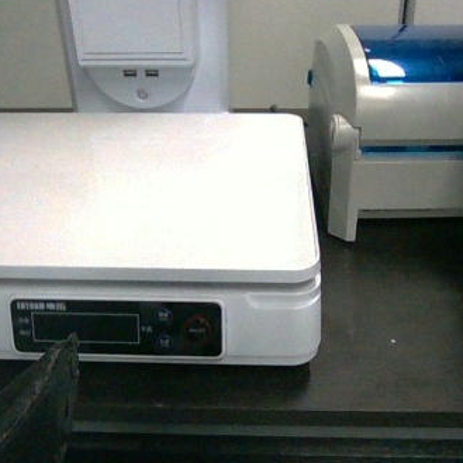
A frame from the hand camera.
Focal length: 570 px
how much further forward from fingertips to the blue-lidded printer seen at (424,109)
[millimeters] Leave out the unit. 374
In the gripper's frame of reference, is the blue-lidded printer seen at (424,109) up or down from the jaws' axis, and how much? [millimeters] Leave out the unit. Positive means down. 78
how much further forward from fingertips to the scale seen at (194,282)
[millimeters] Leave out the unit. 207
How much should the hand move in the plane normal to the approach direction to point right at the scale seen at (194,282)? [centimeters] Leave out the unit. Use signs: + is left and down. (4.6, 13.3)
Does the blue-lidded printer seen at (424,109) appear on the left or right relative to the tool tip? right
